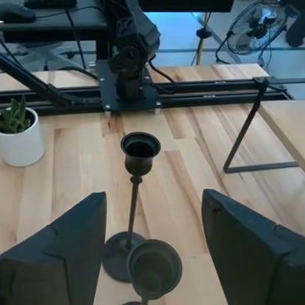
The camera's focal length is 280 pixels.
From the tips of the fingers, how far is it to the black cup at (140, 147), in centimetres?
about 13.0 cm
